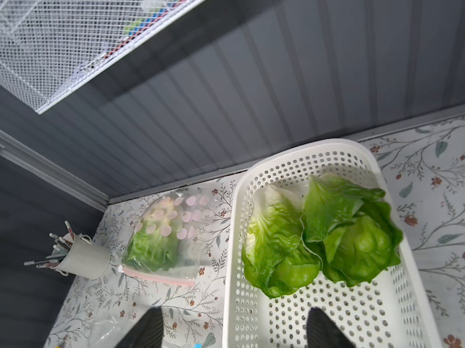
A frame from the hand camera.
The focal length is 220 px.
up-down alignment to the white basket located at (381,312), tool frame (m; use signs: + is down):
0.186
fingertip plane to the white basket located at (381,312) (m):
0.146
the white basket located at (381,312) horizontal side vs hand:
right
